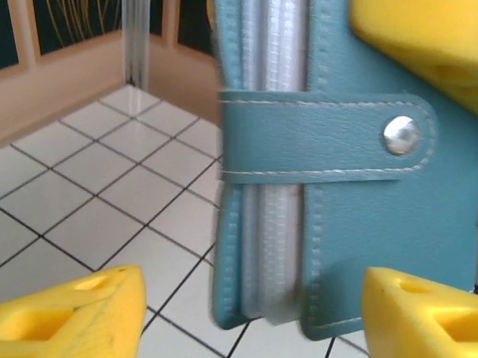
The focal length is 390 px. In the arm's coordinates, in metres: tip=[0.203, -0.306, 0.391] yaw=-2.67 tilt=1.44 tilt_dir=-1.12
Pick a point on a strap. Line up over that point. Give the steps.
Strap: at (329, 134)
Spot straight below the gripper: (247, 305)
Offset right in the picture ≈ 0.013 m
Offset up in the picture ≈ 0.020 m
Picture right, in the arm's axes = (cos(yaw), sin(yaw)) = (cos(-2.67), sin(-2.67)) = (-0.891, -0.454)
Picture up, in the arm's axes = (-sin(yaw), cos(yaw)) = (0.454, -0.891)
Move = offset right * picture right + offset up * picture up = 0.013 * (-0.891, -0.454) + 0.020 * (0.454, -0.891) = (-0.003, -0.024) m
Target = tip + move = (0.203, -0.306) + (-0.003, -0.024) = (0.200, -0.330) m
Length of the move = sqrt((-0.003)^2 + (-0.024)^2) = 0.024 m
Lined up before the move (within 0.02 m)? 0.024 >= 0.02, so no
